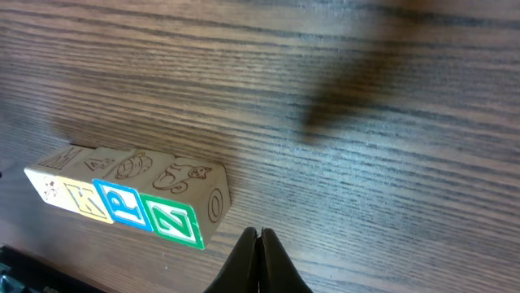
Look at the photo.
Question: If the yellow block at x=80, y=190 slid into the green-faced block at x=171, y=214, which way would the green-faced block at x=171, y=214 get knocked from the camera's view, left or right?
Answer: right

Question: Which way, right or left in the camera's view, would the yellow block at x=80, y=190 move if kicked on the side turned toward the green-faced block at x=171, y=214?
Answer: left

